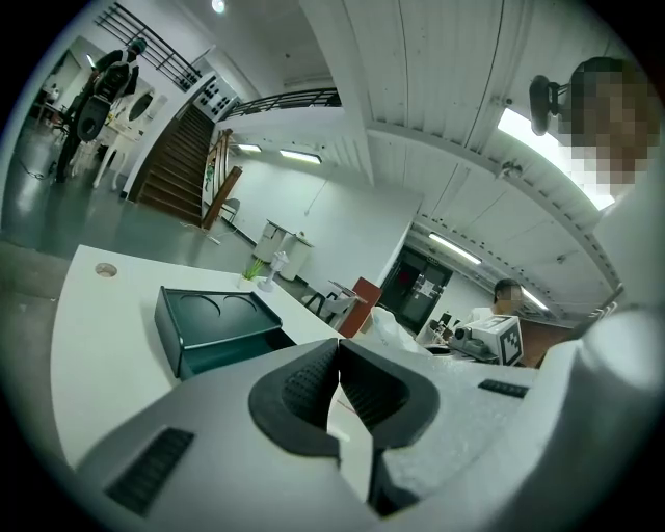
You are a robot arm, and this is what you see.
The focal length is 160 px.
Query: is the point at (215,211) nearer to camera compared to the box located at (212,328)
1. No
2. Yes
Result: 1.
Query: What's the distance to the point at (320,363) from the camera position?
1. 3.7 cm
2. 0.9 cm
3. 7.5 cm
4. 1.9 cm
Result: 3.
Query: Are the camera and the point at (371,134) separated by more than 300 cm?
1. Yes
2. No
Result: 2.
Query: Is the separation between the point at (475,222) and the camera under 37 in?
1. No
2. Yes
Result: 1.
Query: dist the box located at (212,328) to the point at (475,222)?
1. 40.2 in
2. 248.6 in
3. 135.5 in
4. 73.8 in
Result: 3.
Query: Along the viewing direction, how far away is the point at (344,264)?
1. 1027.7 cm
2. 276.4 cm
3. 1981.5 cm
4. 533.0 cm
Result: 2.
